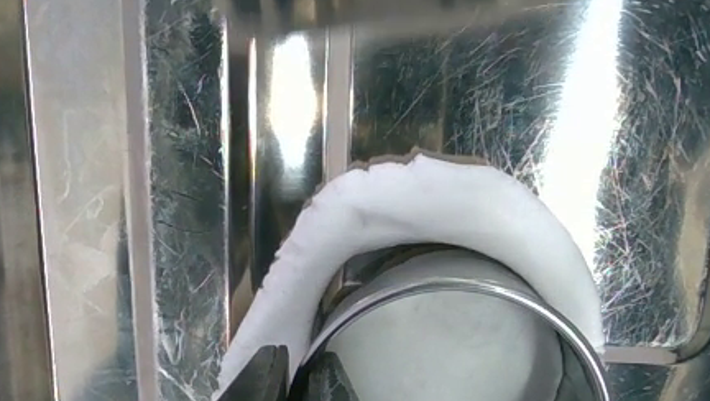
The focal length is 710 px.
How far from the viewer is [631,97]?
0.506 ft

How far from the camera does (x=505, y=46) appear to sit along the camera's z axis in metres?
0.152

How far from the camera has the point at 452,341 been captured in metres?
0.156

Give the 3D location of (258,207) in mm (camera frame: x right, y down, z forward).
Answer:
(-22, 2, 159)

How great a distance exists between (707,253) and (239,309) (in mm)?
106

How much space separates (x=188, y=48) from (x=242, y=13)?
1.4 cm

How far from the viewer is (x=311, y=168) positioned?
0.518 feet

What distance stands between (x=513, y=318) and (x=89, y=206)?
9.8cm

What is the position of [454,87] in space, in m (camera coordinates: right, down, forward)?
(0.021, -0.023, 0.154)

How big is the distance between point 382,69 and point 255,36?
27mm

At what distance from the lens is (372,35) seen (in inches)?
6.01

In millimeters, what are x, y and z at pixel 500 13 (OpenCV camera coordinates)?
(29, -37, 151)

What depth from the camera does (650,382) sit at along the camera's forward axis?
16.5 cm

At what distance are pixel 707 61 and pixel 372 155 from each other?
2.82 inches

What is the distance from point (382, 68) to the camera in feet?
0.504

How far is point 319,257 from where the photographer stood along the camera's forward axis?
6.07 inches

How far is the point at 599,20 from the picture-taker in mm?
152

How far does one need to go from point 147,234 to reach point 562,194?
9.3cm
